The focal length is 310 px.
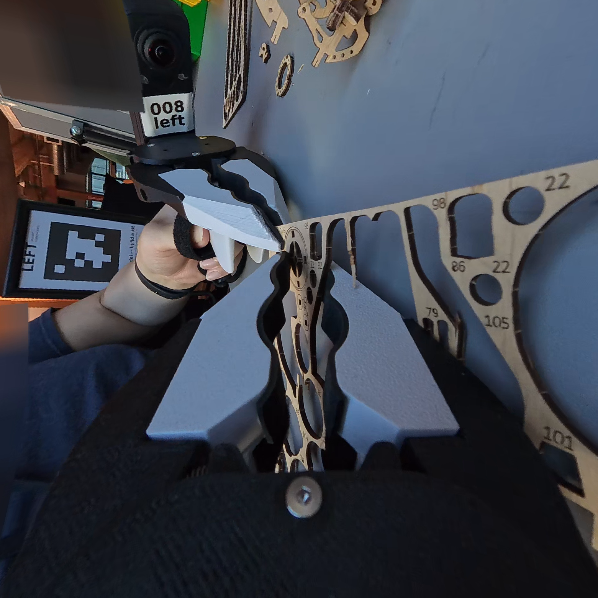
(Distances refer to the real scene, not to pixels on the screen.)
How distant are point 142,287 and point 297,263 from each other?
0.909 ft

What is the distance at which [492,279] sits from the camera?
0.08 metres

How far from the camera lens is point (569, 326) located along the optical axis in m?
0.07

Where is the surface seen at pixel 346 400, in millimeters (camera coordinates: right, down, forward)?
(11, 23, 71)

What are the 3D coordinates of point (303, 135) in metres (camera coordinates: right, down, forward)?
(0.003, -0.101, 0.185)

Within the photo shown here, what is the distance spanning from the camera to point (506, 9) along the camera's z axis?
0.254ft

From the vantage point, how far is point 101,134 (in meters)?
0.74

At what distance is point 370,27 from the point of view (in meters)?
0.13

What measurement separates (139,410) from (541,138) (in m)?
0.11

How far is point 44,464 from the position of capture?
11.24 inches

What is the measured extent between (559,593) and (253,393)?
5.7 centimetres

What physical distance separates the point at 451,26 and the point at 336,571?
0.464 ft

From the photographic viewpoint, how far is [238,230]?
0.523 feet

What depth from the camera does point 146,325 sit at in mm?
420

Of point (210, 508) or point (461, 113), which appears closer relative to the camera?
point (210, 508)

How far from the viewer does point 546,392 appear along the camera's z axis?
6.8 centimetres

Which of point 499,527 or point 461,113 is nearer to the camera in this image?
point 499,527

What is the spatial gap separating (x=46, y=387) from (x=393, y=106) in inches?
15.58

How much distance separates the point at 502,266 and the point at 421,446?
0.136 feet

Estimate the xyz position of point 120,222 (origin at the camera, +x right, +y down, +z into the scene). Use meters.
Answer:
(-0.493, -0.217, 0.864)
